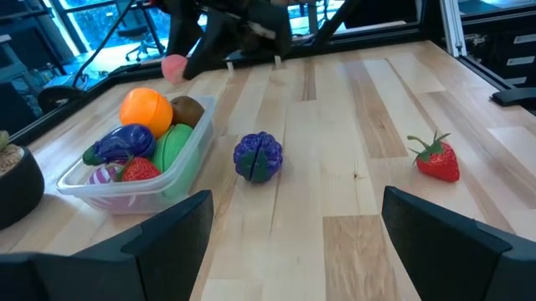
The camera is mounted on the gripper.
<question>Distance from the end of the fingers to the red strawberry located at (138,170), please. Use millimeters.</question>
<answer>The gap is 180 millimeters.</answer>
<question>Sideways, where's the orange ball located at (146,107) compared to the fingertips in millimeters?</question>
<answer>139 millimeters to the left or so.</answer>
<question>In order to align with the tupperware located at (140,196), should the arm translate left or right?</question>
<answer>I'd say left.</answer>
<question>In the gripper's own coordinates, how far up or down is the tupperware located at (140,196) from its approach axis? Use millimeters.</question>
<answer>For the arm to point straight at the tupperware located at (140,196), its up/down shift in the end effector's frame is 67 millimeters down.</answer>
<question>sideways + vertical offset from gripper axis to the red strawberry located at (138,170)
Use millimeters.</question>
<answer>It's 127 millimeters to the left and 40 millimeters down.</answer>
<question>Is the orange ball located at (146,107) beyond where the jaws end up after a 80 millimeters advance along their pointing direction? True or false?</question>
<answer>true</answer>
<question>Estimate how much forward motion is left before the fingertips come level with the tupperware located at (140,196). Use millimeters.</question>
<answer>123 millimeters.</answer>
